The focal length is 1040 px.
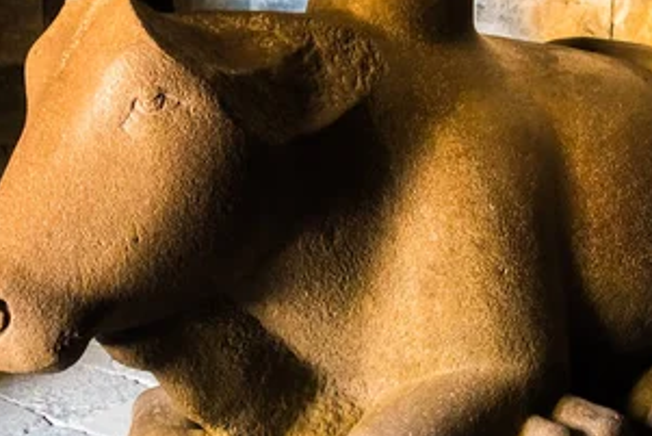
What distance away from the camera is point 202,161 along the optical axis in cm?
154

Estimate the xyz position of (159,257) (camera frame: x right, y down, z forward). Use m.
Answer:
(-0.24, 0.06, 1.54)

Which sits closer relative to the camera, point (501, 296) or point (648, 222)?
point (501, 296)

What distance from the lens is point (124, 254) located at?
1.52 metres

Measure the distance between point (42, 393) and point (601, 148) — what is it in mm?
2122

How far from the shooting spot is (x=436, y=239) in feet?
5.72

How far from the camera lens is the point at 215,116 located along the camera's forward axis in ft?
5.03

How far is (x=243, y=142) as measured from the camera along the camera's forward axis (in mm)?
1572

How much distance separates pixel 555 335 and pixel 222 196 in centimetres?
67

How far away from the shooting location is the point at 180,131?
1.52 metres

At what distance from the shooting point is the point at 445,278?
1735 millimetres

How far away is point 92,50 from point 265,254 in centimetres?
41

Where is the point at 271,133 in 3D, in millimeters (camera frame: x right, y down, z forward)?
(-82, -129, 1615)

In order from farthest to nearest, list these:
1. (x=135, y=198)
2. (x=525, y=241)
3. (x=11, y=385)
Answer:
(x=11, y=385) → (x=525, y=241) → (x=135, y=198)

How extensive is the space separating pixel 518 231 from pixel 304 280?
1.26ft

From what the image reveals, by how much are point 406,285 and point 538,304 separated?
0.24 m

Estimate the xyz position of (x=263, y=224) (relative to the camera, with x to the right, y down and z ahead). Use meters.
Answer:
(-0.10, 0.01, 1.66)

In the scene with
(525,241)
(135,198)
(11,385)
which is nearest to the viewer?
(135,198)

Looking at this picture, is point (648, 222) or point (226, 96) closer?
point (226, 96)

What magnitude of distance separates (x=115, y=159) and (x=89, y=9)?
0.30 m

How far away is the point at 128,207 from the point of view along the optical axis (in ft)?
4.96

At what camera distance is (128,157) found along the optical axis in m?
1.51

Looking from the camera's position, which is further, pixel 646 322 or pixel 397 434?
pixel 646 322
